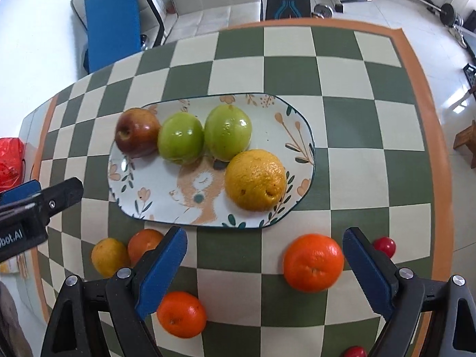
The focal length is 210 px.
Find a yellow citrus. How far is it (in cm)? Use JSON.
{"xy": [255, 175], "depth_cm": 18.2}
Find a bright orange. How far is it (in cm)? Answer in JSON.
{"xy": [313, 260], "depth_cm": 18.0}
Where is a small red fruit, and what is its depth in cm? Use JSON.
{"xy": [385, 245], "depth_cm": 19.9}
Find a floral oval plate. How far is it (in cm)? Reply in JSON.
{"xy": [152, 187], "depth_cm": 24.8}
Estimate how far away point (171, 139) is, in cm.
20.8
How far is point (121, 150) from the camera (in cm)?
21.8
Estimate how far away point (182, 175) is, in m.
0.248
